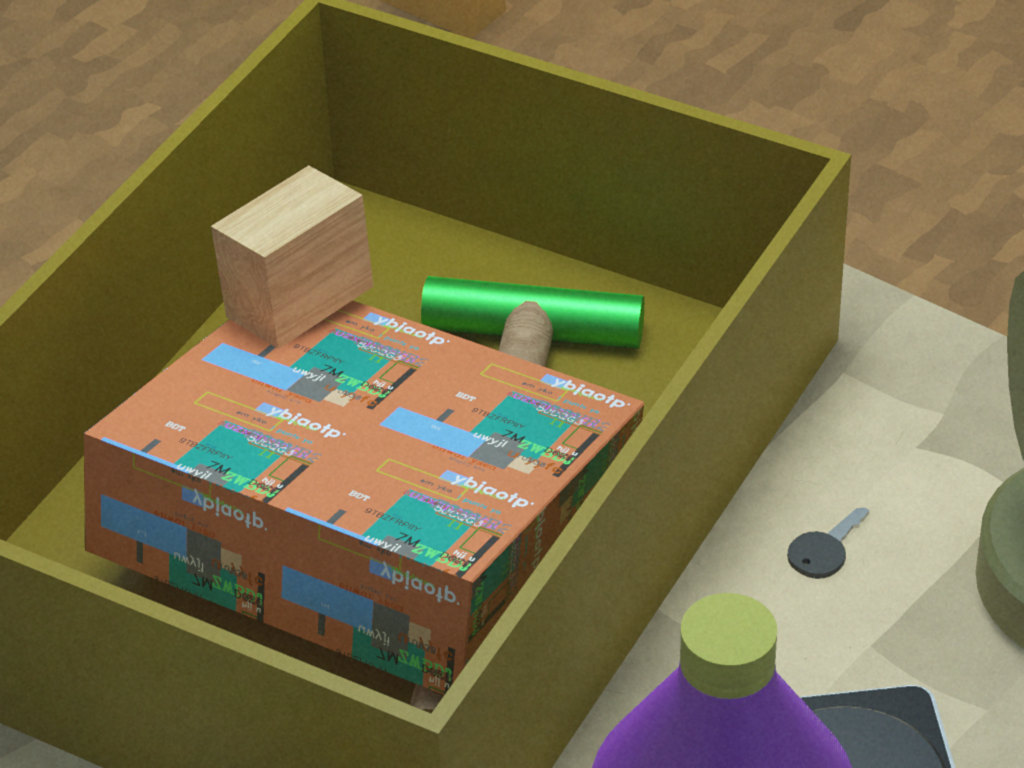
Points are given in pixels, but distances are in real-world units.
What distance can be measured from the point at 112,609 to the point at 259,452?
0.404 feet

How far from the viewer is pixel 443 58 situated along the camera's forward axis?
1.438 meters

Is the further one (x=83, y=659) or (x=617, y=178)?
(x=617, y=178)

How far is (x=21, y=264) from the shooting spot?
271.0 cm

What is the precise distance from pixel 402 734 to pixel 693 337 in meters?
0.384

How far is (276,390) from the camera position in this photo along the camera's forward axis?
1.298 m

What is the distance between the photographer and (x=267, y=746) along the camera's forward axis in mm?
1170

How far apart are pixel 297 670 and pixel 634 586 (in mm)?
197

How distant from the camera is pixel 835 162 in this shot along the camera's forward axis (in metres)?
1.351

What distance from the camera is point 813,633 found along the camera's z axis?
1295mm

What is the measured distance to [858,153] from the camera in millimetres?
2799

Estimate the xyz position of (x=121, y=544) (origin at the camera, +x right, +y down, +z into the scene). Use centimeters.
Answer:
(-17.6, 7.2, 127.9)

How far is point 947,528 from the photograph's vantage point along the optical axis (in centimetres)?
134.0

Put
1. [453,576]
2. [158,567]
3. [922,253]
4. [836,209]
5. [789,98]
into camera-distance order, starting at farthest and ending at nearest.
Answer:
[789,98]
[922,253]
[836,209]
[158,567]
[453,576]

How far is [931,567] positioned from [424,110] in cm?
36.1

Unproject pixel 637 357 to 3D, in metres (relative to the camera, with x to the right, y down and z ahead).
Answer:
(0.063, -0.013, 1.428)

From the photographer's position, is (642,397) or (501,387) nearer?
(501,387)
